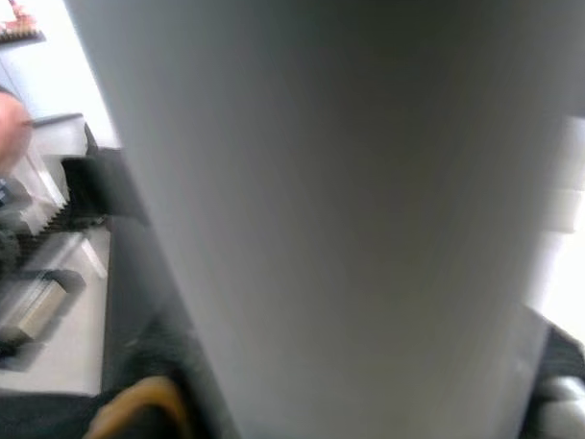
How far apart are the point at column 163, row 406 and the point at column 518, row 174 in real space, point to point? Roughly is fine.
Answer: About 6cm.
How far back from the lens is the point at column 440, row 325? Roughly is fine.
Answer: About 6cm.
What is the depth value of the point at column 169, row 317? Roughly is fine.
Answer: About 7cm.
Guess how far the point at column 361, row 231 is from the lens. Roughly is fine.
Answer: About 5cm.
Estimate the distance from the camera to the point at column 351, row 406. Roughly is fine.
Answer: About 6cm.
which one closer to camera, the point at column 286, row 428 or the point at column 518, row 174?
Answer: The point at column 518, row 174.
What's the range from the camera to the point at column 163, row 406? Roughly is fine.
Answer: About 6cm.
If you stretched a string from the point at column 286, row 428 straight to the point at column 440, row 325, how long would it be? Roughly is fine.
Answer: About 3cm.
